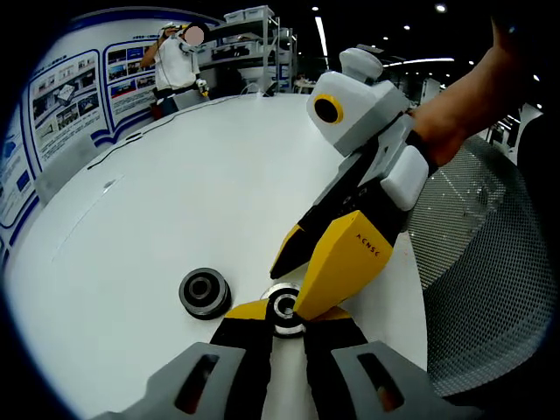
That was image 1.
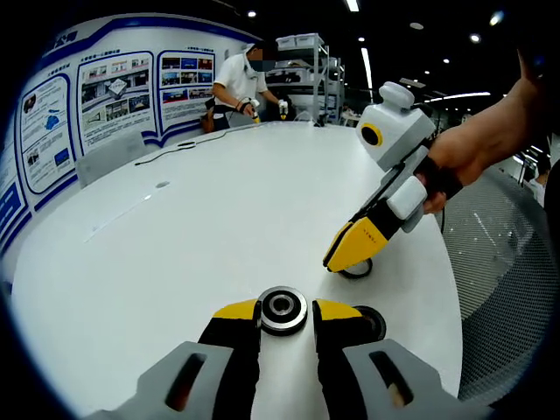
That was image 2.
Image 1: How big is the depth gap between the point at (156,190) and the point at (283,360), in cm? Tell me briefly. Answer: By about 16.0 cm.
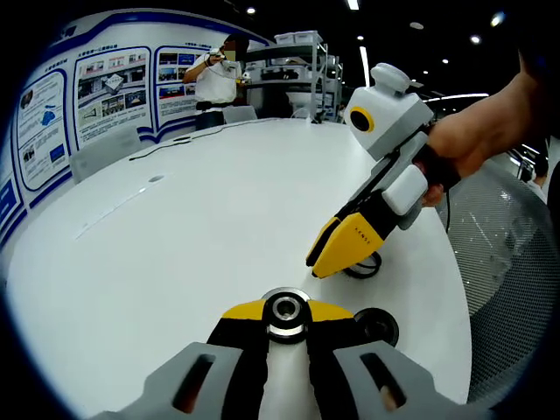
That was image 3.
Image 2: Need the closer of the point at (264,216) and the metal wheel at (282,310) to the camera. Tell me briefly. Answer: The metal wheel at (282,310) is in front.
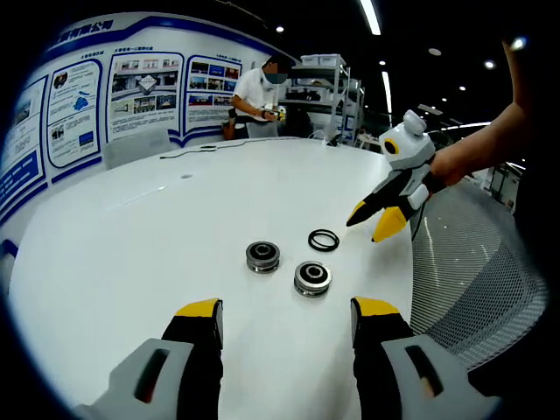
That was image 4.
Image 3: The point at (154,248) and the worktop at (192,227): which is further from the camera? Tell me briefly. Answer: The worktop at (192,227) is more distant.
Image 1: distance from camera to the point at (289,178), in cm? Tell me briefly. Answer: The camera is 28.1 cm from the point at (289,178).
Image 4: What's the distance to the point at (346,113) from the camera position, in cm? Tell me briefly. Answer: About 298.4 cm.
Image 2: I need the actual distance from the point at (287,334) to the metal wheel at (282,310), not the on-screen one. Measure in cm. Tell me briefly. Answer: They're about 2.3 cm apart.
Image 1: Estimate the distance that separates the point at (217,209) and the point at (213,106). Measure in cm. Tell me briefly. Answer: Straight line: 103.4 cm.
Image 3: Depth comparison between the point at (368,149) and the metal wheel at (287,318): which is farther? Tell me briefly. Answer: Probably the point at (368,149).
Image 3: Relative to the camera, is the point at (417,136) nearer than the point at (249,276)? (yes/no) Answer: yes
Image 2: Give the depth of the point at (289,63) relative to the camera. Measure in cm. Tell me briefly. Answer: The camera is 286.9 cm from the point at (289,63).
